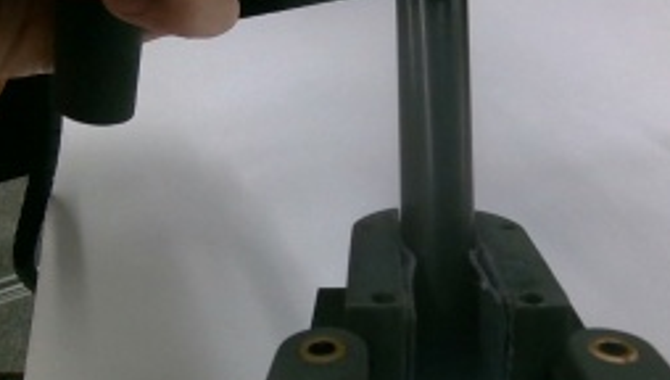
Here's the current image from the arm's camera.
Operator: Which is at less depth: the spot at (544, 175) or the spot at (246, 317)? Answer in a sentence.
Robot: The spot at (246, 317) is nearer the lens.
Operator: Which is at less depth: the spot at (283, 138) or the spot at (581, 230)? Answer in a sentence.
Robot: The spot at (581, 230) is nearer the lens.
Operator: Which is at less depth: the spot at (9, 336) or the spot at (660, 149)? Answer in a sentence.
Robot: The spot at (660, 149) is nearer the lens.
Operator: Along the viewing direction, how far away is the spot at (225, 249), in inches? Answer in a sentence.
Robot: I'd estimate 9.9 in.
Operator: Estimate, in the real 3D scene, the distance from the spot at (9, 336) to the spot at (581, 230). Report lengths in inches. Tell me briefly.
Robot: About 47.7 in apart.
